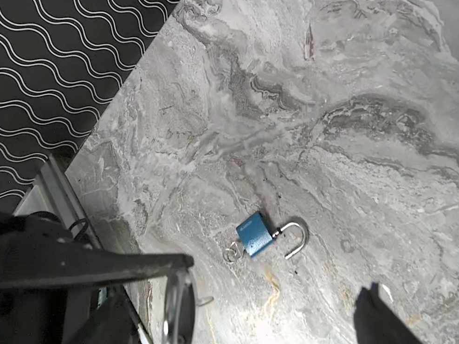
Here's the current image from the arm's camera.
<question>Side of the blue padlock seen at column 253, row 240 with respect to the end effector: left or right?</question>
<answer>right</answer>
<question>how far ahead along the gripper direction is the blue padlock seen at column 253, row 240
Use inches.</question>
<answer>8.1</answer>
